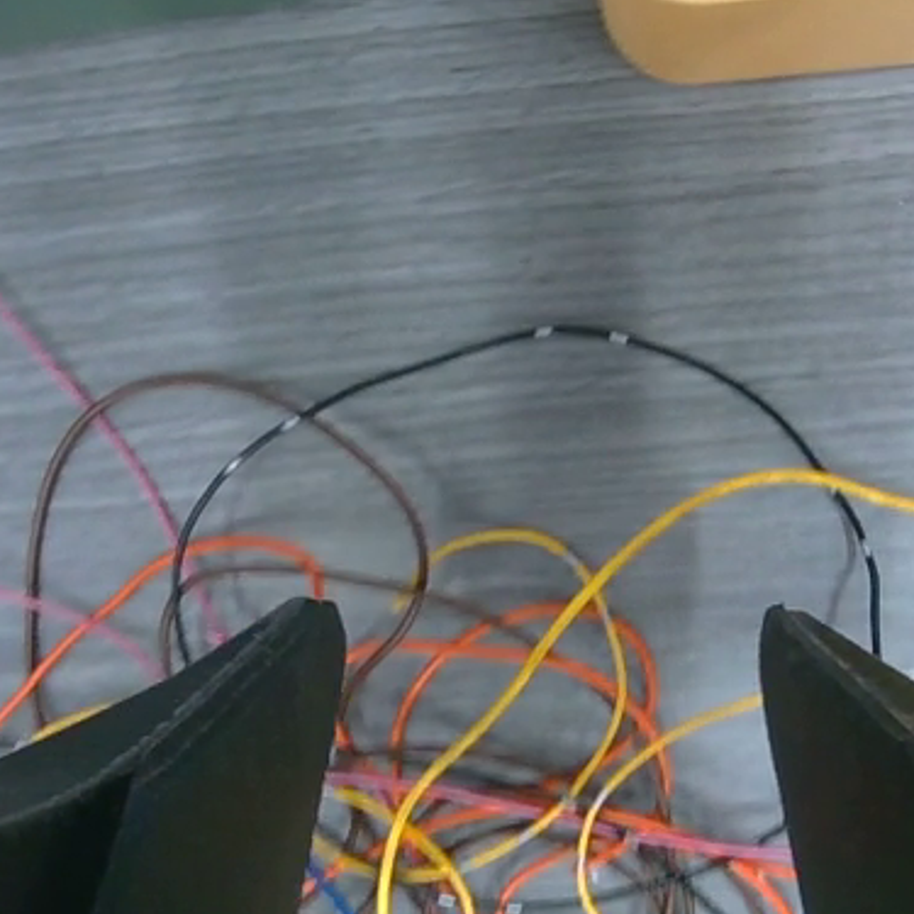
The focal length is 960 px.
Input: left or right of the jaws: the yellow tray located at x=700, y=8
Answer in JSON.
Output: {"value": "right"}
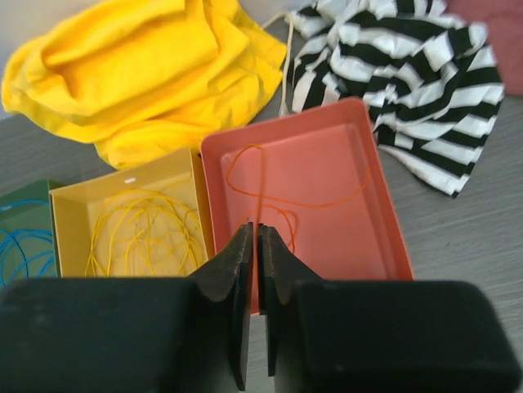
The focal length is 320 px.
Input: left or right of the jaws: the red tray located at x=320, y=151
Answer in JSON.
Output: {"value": "right"}
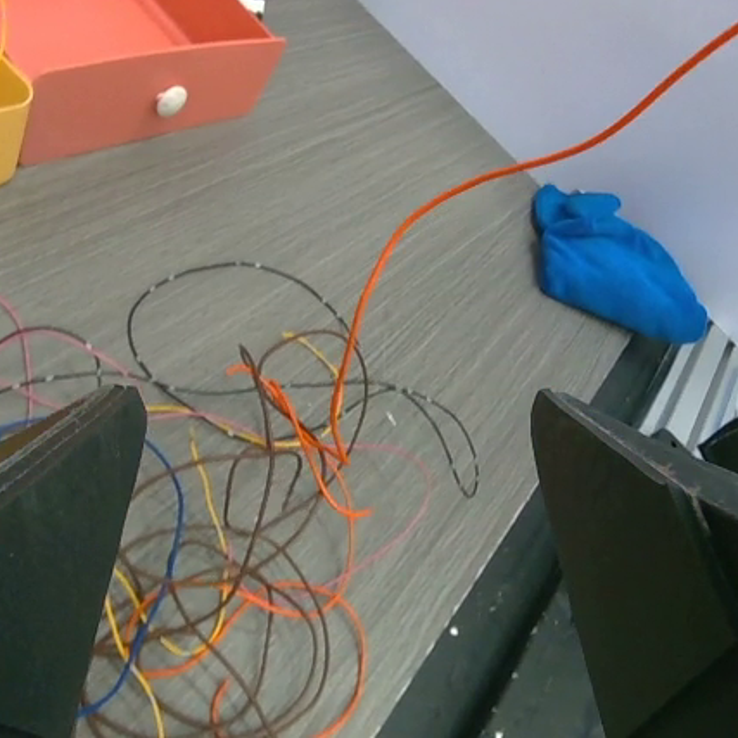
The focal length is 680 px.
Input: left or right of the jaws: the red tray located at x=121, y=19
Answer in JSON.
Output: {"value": "left"}
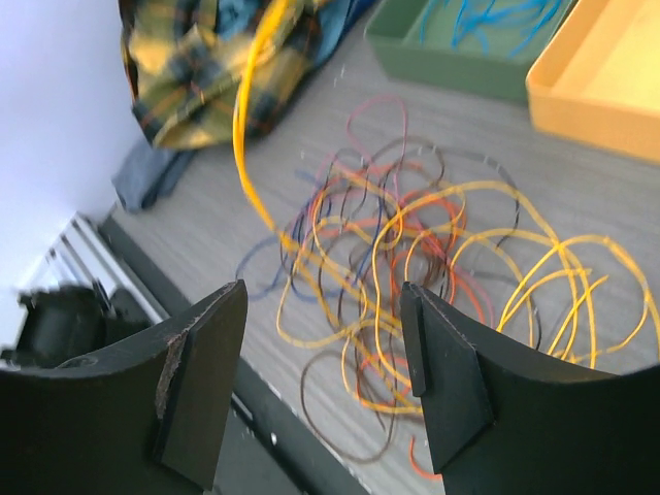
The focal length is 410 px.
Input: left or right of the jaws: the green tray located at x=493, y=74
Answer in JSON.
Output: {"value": "right"}
